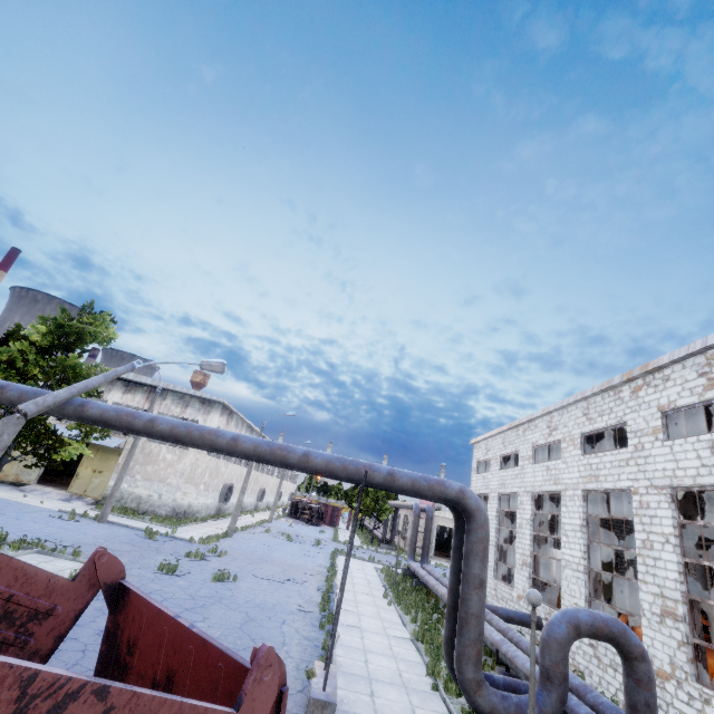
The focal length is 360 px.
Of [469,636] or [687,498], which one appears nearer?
[469,636]

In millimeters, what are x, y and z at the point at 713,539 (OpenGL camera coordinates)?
(26459, -13540, -26500)

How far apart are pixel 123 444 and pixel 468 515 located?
30684 millimetres

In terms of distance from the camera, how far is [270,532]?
1334 inches

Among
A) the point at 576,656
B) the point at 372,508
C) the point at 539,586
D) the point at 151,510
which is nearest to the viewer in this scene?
the point at 576,656

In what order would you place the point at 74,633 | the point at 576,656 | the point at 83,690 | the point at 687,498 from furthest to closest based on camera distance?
the point at 576,656 → the point at 687,498 → the point at 74,633 → the point at 83,690

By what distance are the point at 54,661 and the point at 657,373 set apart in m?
19.2

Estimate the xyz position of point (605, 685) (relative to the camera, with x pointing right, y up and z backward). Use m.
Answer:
(8.70, -11.51, -12.51)

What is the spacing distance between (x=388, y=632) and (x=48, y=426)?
15685mm

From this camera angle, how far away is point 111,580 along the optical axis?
450 centimetres

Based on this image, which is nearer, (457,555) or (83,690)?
(83,690)

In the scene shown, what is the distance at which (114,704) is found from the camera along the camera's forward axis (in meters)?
1.91

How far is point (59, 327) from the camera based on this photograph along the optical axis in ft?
47.8

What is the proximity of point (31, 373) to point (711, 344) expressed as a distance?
25.5m

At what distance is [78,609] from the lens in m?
4.25

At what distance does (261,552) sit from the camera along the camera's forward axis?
24.0m

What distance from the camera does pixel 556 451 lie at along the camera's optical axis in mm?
26078

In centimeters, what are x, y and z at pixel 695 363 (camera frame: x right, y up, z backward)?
(1108, -20, -1169)

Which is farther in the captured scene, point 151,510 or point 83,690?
point 151,510

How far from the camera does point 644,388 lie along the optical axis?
1358 cm

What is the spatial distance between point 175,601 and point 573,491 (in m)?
16.9

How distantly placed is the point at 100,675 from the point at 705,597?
130ft

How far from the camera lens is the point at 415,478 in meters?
9.01
